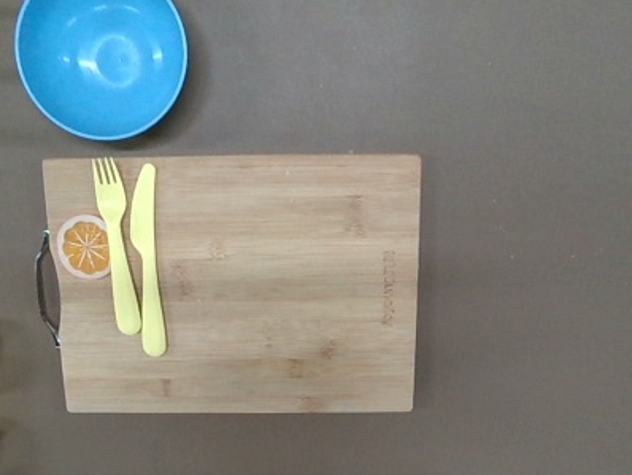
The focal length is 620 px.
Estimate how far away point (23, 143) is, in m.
0.544
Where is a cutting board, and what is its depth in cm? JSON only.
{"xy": [289, 251], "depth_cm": 54.8}
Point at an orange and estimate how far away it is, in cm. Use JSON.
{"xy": [81, 243], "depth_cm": 54.5}
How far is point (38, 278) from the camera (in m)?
0.567
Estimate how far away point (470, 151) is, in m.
0.540
